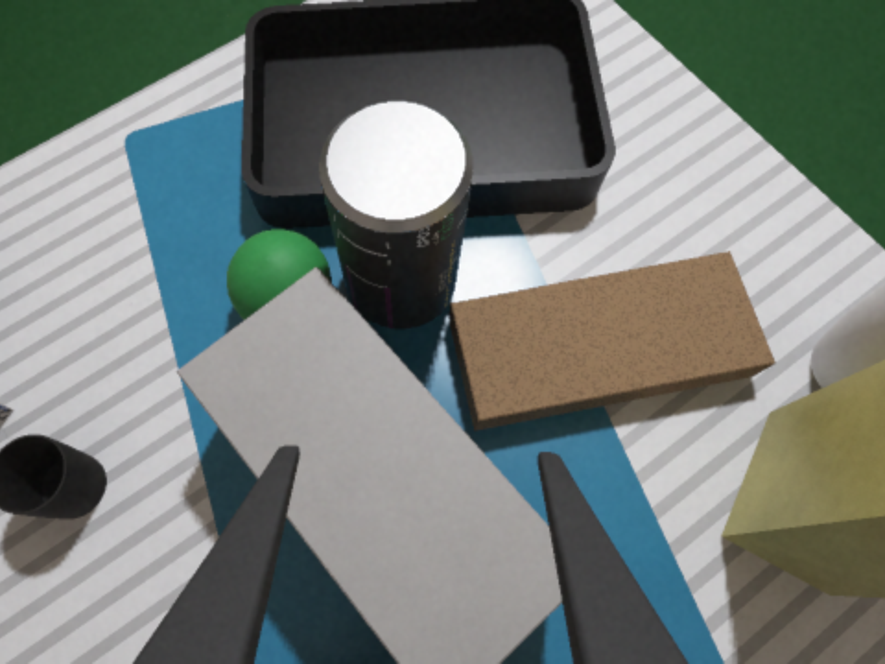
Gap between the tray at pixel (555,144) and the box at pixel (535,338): 5.5cm
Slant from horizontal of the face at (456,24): 90°
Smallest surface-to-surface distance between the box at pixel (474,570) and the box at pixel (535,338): 2.0cm
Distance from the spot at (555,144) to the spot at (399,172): 18.0cm
